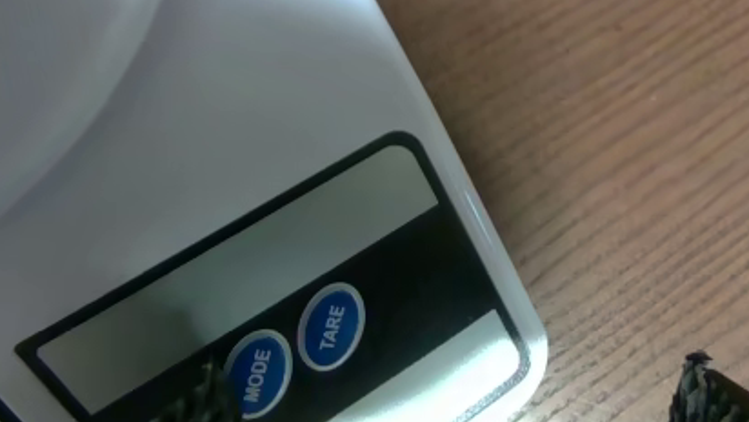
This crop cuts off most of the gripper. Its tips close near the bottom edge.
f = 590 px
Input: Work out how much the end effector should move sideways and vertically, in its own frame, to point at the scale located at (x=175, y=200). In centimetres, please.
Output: Move 4.3 centimetres left and 3.1 centimetres up.
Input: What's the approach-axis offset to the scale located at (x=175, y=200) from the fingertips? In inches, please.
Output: Still 0.4 inches.
